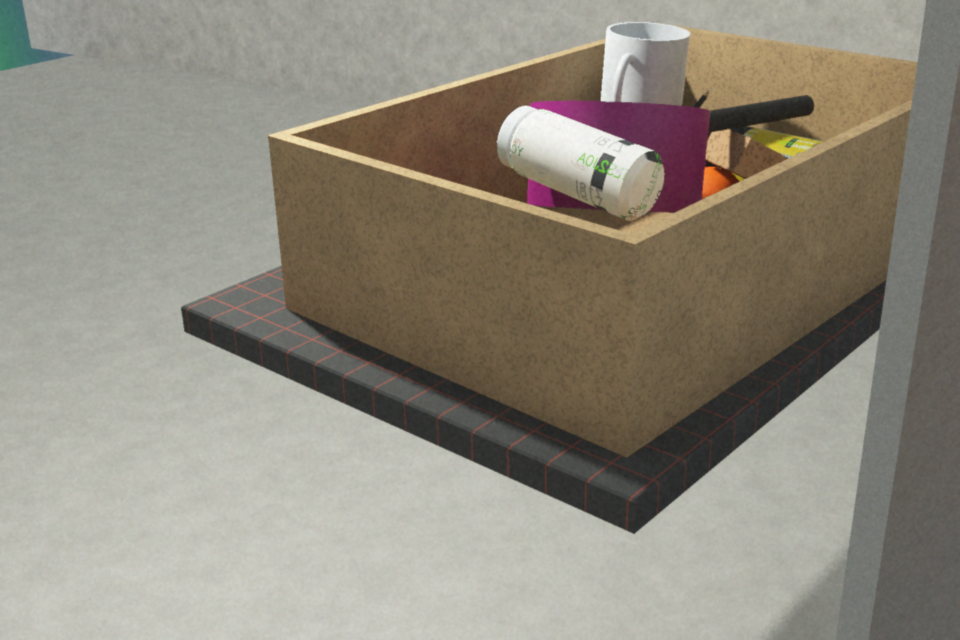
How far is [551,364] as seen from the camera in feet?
2.904

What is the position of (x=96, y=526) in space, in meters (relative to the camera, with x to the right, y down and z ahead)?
(-0.712, 0.383, 2.166)

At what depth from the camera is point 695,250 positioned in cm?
85.2

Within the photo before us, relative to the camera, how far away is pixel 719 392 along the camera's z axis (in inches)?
37.19

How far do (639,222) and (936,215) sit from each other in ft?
2.289

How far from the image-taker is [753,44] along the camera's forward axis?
1.336 metres

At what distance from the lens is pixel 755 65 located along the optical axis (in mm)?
1343

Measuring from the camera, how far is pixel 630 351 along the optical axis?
0.825 m

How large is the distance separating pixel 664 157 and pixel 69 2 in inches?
204.56

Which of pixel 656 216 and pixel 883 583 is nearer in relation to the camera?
pixel 883 583

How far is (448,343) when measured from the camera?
96.1 centimetres

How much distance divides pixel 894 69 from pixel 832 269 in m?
0.317

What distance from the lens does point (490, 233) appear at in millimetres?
883

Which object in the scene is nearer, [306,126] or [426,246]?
[426,246]

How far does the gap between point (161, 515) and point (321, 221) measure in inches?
52.55

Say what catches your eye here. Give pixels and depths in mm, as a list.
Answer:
- mug (645,63): 1233 mm

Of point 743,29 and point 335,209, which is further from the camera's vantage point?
point 743,29

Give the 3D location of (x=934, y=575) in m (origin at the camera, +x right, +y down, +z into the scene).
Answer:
(0.309, 0.174, 0.795)
